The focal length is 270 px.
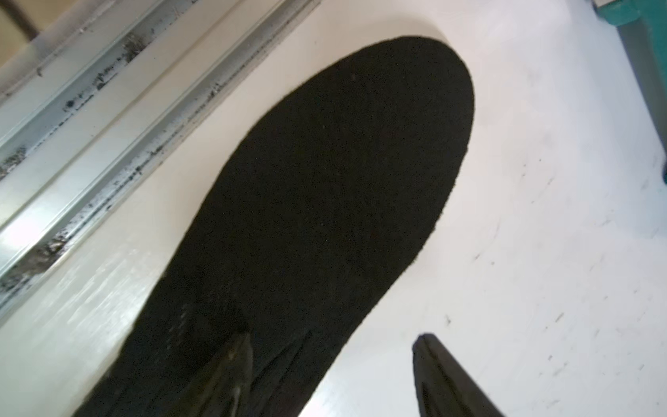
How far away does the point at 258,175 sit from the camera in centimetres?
9.1

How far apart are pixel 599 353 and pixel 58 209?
0.989ft

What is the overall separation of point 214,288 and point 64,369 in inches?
2.19

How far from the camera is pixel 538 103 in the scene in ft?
0.432

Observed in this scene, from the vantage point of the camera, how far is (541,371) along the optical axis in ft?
0.529

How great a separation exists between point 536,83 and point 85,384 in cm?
22.2

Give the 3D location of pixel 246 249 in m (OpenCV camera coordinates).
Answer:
(-0.030, 0.013, 0.092)

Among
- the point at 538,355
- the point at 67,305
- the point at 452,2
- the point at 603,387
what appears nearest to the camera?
the point at 67,305

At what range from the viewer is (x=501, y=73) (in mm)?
123

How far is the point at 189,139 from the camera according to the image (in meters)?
0.091

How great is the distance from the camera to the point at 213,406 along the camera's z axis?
0.071 m

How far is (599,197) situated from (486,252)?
0.087 m

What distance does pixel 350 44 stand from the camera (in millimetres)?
103

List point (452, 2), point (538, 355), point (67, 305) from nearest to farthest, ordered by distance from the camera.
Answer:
point (67, 305), point (452, 2), point (538, 355)

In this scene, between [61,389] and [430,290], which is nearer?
[61,389]

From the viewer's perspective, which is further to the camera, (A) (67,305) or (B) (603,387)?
(B) (603,387)

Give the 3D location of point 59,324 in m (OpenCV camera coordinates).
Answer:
(-0.090, 0.036, 0.089)

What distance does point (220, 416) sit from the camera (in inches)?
3.07

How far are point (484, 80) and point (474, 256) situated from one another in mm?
79

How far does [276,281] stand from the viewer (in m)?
0.096

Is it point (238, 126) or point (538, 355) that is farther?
point (538, 355)

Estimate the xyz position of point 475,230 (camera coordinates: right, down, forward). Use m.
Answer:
(0.070, 0.010, 0.131)
